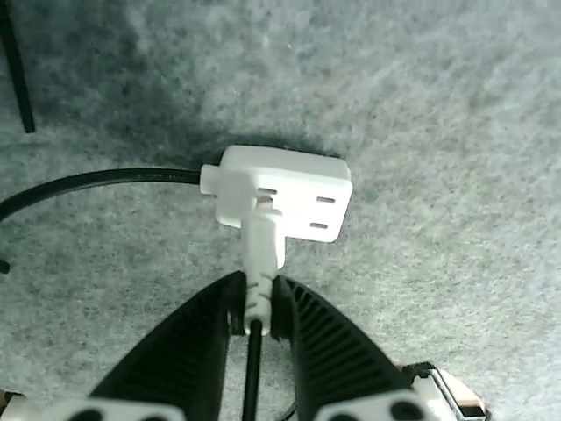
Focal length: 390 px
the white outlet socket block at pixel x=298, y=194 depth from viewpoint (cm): 14.0
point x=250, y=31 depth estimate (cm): 11.7
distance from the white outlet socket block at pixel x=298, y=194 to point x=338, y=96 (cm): 3.6
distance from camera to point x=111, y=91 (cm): 12.4
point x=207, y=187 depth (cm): 14.2
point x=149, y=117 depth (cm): 13.0
